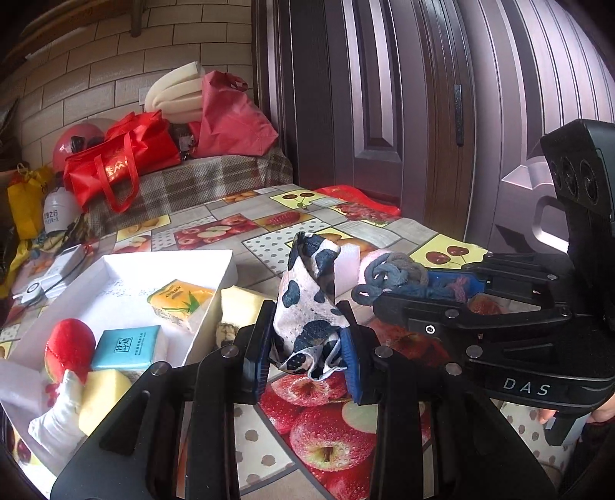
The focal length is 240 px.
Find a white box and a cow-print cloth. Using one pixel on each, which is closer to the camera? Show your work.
White box: at (115, 276), depth ≈ 29.9 cm
Cow-print cloth: at (309, 304), depth ≈ 10.0 cm
Depths: 10.0 < 29.9
Closer to the camera: cow-print cloth
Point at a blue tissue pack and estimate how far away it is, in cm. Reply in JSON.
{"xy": [128, 346], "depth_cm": 15.3}
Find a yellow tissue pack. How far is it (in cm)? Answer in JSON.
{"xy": [178, 304], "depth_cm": 20.9}
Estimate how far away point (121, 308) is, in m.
0.24
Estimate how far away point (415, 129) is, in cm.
58.1
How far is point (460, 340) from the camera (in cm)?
9.5
